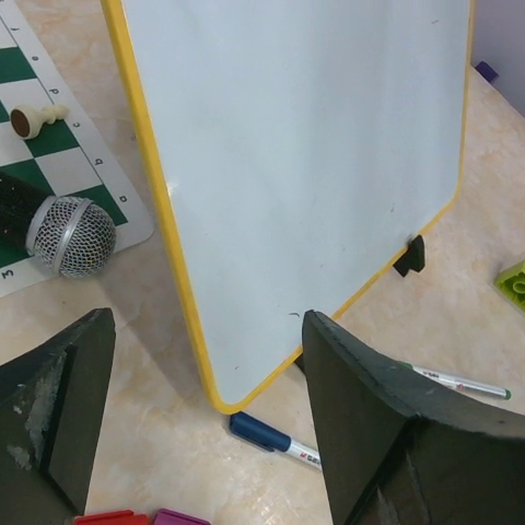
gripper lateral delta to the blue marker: 26 mm to the right.
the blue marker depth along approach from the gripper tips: 31 mm.
